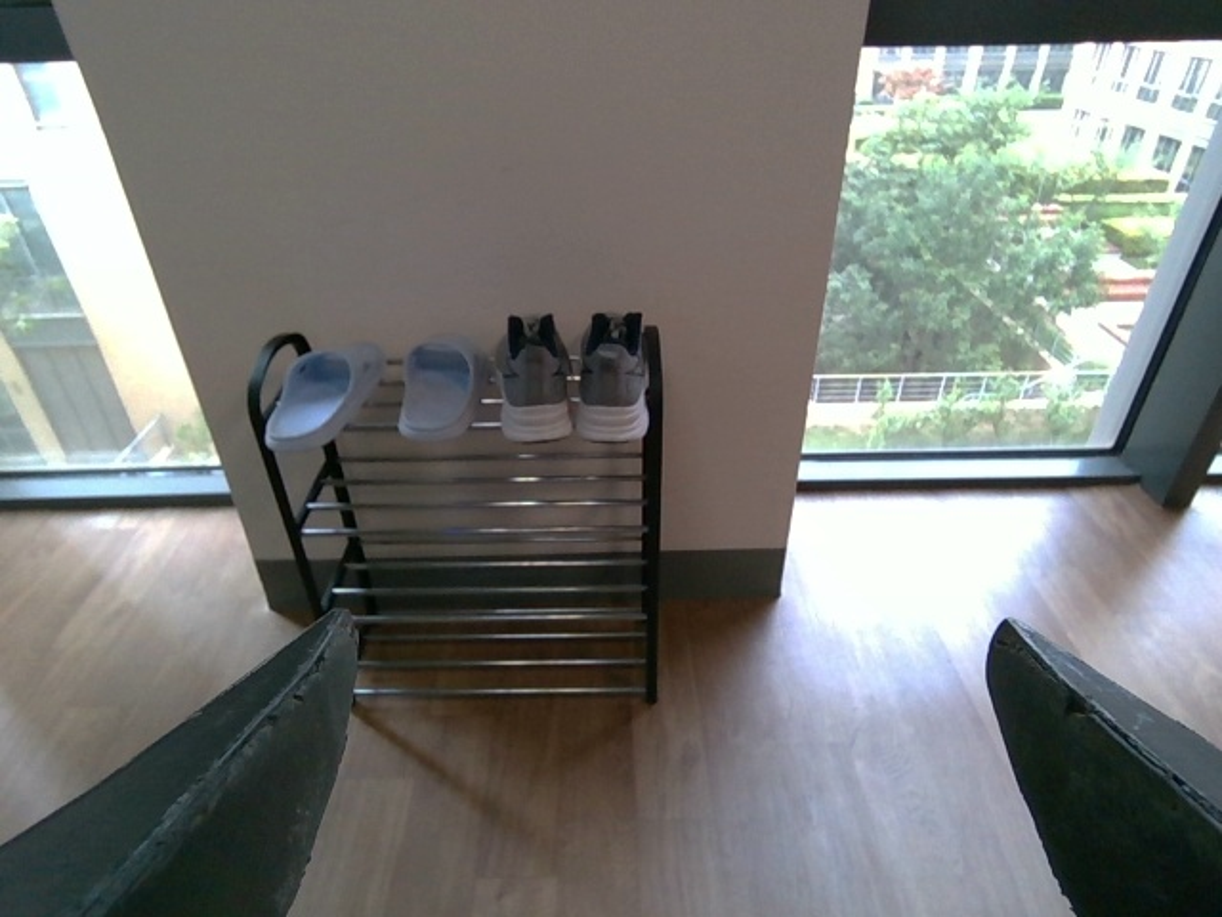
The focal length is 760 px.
When passing the white slipper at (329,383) over to the sneaker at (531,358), does the object travel rightward in the photo?
[1] yes
[2] no
=> [1] yes
Should I advise someone starting from the sneaker to search to the left in the image for the white slipper?
[1] yes
[2] no
=> [1] yes
